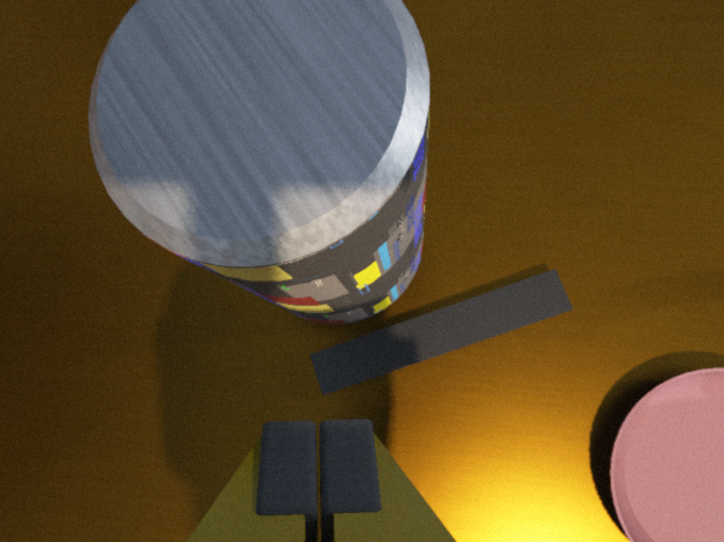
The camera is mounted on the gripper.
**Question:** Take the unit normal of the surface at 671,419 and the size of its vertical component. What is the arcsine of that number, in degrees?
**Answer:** 90°

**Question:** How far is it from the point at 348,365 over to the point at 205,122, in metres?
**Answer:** 0.12 metres

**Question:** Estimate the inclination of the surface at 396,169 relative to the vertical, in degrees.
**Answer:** 45°

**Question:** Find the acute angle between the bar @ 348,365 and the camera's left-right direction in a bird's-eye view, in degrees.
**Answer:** 19°

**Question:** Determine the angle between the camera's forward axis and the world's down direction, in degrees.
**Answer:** 12°

